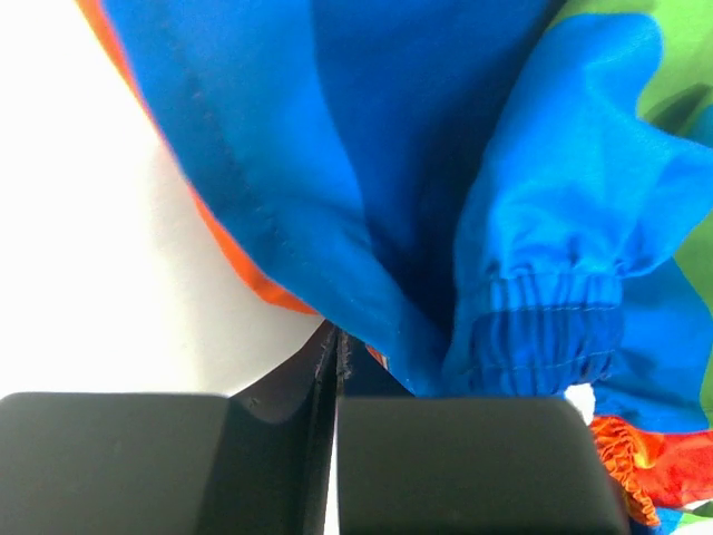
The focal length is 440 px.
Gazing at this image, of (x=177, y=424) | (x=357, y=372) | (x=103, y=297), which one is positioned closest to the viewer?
(x=177, y=424)

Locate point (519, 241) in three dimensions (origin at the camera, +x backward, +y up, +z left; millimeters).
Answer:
(-102, 7, -38)

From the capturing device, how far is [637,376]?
0.588ft

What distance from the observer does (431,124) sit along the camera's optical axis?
0.130 metres

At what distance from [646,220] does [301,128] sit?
0.306 ft

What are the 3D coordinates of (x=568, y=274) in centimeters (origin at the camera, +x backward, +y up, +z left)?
(-10.4, -0.1, -5.1)

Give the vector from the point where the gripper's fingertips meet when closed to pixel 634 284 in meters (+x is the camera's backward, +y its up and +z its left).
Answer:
(-0.024, 0.011, -0.118)

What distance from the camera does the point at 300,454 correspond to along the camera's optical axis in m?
0.052

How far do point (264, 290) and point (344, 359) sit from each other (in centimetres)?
4.4

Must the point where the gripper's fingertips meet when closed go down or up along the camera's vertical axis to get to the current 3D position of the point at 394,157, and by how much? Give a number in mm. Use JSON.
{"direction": "up", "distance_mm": 50}

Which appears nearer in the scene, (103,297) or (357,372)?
(357,372)

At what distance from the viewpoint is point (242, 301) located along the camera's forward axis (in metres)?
0.134

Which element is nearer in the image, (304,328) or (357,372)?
(357,372)

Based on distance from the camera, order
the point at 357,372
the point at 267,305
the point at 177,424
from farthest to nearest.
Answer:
the point at 267,305 → the point at 357,372 → the point at 177,424

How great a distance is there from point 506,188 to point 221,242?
0.078 metres

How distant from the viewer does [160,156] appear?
11.3cm

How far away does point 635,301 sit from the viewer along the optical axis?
17.1 cm

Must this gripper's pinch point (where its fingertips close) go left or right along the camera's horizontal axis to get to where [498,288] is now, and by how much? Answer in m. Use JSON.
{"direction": "right", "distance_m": 0.039}

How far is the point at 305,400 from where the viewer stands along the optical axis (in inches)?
3.02

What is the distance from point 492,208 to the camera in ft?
0.333

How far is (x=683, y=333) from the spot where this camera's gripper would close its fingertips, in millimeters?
133

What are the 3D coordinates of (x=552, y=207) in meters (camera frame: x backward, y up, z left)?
(-0.102, 0.015, -0.046)

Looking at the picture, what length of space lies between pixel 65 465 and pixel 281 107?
0.100m

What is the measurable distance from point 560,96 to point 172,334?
0.119 meters

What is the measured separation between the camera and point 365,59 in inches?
4.54

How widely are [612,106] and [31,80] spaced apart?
0.433 ft

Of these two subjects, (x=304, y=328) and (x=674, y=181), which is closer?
(x=674, y=181)
